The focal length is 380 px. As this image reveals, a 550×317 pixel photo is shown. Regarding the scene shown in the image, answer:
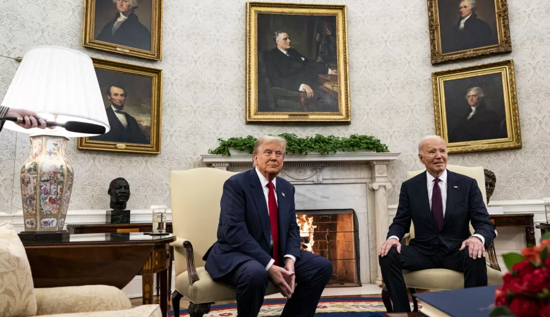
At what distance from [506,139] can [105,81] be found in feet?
17.1

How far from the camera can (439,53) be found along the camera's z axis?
5.27 metres

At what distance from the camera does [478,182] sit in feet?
10.6

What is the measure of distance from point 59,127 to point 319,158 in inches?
122

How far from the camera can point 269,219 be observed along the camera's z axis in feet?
8.59

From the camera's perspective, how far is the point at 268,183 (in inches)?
107

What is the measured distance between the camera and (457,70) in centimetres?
515

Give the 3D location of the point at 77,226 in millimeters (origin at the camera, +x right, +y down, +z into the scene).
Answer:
(-2034, 698, 3944)

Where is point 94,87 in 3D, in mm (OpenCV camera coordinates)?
(-1205, -476, 2549)

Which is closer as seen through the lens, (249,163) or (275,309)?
(275,309)

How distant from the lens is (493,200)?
489 centimetres

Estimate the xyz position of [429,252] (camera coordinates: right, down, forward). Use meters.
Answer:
(1.11, 0.68, 2.70)

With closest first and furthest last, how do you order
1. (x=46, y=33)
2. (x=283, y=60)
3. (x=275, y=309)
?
1. (x=275, y=309)
2. (x=46, y=33)
3. (x=283, y=60)

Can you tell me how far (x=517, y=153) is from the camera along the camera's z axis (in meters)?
4.86

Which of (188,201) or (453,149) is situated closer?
(188,201)

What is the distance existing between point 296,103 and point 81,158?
285 cm

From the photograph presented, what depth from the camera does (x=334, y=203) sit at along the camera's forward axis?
16.6 feet

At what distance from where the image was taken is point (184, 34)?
525cm

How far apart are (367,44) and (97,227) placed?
4.27 meters

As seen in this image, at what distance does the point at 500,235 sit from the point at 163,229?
4336mm

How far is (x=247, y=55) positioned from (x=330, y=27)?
1293 millimetres

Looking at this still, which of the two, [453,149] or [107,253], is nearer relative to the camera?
[107,253]

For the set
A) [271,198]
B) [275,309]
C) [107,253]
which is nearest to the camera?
[107,253]
